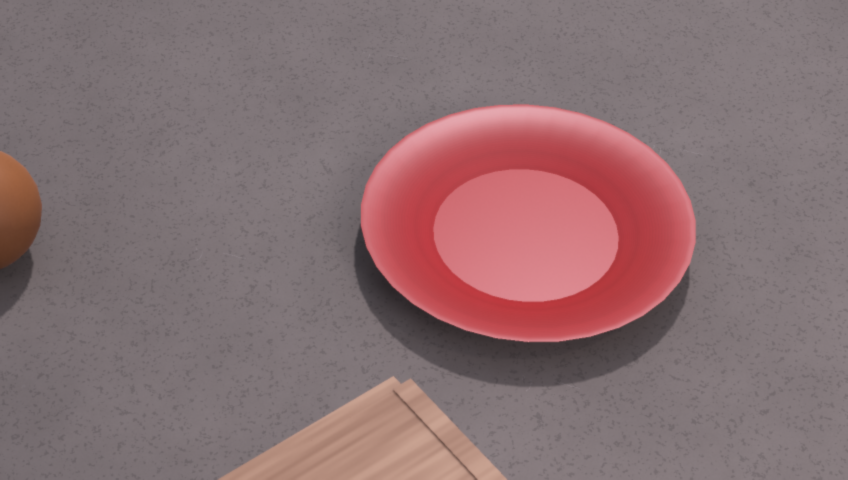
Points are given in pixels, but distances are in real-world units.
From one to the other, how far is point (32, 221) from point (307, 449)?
0.313 metres

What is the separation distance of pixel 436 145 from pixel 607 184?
0.085m

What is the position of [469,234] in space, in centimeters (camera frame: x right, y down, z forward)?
(2.1, -0.3, 63.4)

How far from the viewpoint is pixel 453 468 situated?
0.325 metres

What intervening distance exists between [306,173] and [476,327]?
13.8cm

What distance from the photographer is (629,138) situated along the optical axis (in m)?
0.664

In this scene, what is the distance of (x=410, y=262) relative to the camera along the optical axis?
2.002ft

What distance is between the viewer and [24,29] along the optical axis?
743mm

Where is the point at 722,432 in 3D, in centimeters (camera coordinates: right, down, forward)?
(12.3, 8.0, 56.3)

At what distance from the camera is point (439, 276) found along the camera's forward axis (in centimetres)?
60.9

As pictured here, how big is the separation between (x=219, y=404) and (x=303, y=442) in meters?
0.247

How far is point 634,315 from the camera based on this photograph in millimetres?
584

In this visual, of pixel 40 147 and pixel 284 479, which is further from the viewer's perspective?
pixel 40 147

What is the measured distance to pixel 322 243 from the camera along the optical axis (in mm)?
634

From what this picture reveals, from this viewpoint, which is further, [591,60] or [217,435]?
[591,60]

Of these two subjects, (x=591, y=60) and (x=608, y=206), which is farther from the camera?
(x=591, y=60)

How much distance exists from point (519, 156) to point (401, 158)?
5.9 centimetres

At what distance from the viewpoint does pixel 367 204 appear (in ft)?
2.063

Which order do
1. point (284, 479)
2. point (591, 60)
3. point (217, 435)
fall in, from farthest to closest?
1. point (591, 60)
2. point (217, 435)
3. point (284, 479)

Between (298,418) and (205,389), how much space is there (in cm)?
4.3

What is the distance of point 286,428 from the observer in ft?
1.839

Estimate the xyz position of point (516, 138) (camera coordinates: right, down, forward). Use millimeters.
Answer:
(46, -50, 671)

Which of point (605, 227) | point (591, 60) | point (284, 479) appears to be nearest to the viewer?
point (284, 479)
